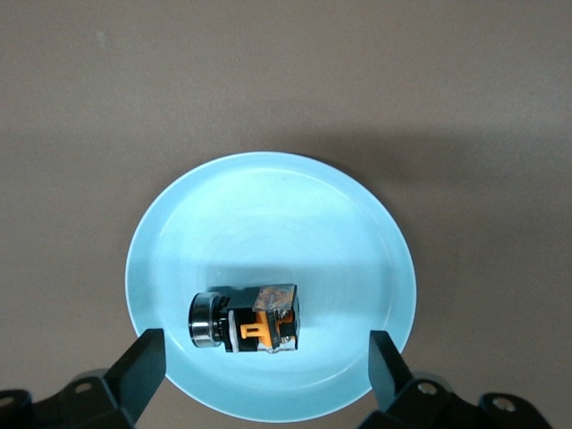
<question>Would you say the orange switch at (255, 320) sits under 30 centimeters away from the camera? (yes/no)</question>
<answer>yes</answer>
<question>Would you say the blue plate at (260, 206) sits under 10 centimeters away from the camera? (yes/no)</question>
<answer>no</answer>
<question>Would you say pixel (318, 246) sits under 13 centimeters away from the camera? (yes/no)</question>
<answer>no</answer>
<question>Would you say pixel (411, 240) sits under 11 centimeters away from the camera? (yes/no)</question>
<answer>no</answer>
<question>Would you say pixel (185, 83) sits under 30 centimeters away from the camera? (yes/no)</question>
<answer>yes</answer>
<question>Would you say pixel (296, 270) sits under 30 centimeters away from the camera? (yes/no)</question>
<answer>yes</answer>
